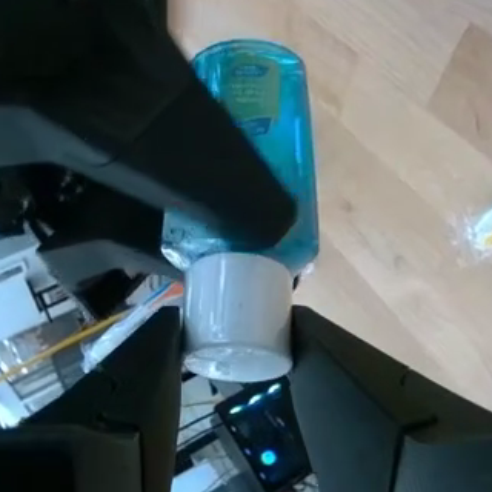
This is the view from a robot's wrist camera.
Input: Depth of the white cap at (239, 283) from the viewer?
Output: 9.6cm.
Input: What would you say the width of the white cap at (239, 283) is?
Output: 2.1cm.
